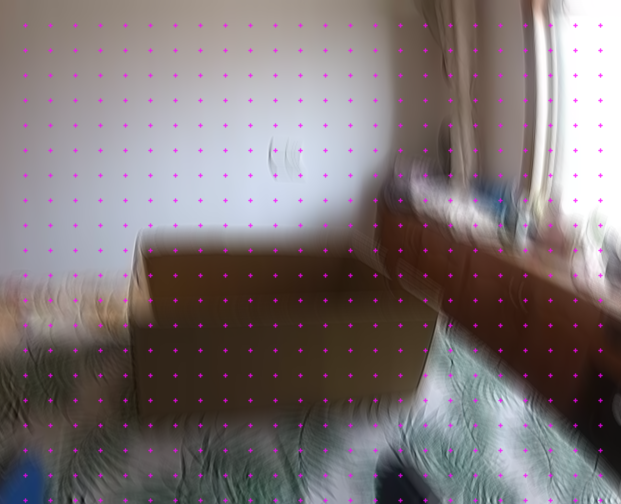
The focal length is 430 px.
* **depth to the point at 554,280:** 4 ft
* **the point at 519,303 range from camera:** 5 ft
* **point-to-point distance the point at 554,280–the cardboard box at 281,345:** 4 ft
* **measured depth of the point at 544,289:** 5 ft
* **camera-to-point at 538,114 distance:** 6 ft
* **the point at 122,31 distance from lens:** 6 ft
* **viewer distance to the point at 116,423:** 1 ft
